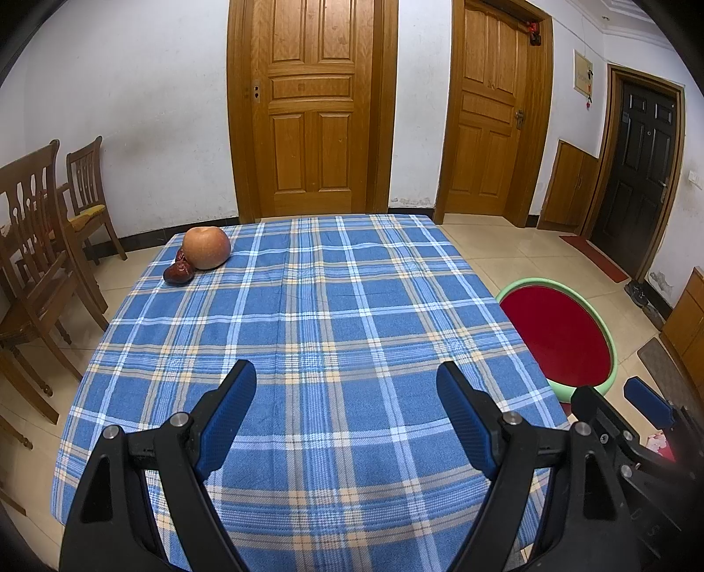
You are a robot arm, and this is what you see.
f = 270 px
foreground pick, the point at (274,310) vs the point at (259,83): The point at (274,310).
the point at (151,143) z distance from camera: 44.7 inches.
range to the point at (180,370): 9.2 inches.
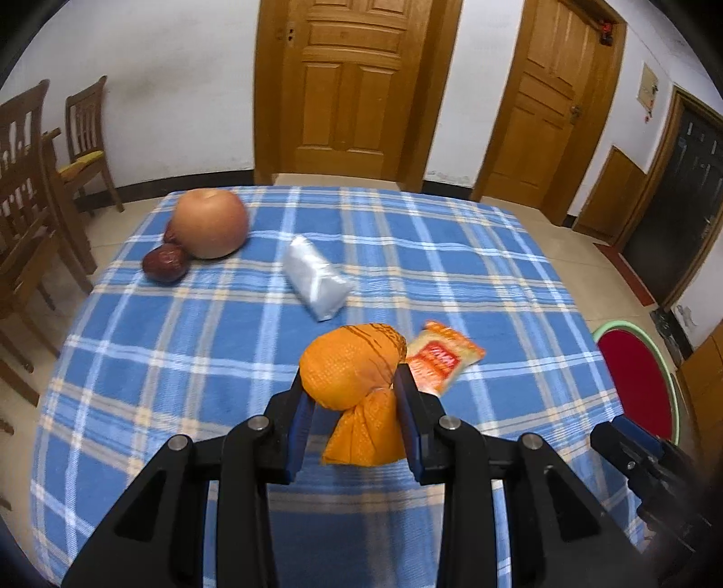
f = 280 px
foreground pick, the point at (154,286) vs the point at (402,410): The point at (402,410).
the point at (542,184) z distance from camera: 68.4 inches.
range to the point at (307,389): 3.9 inches.
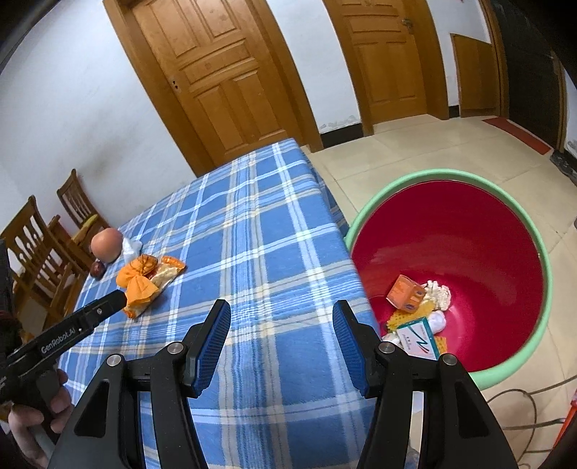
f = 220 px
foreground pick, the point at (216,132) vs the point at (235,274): The point at (235,274).
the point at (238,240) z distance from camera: 9.5 inches.
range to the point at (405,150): 48.3 inches.
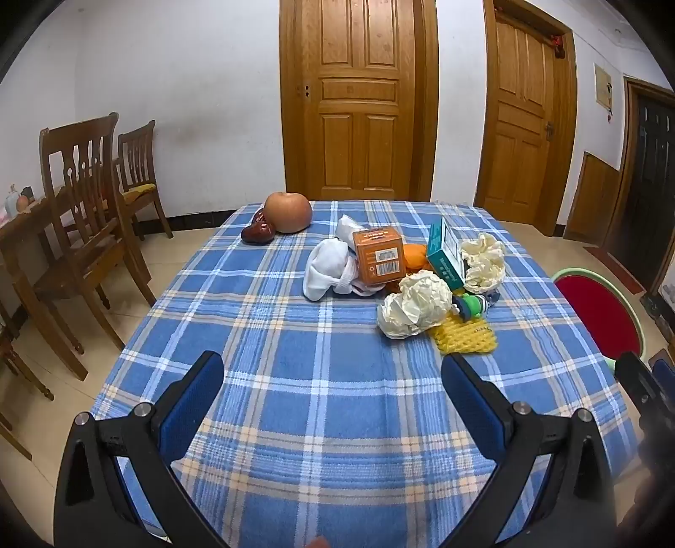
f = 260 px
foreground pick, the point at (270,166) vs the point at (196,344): The point at (196,344).
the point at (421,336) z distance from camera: 8.9 inches.
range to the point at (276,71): 45.1 inches.
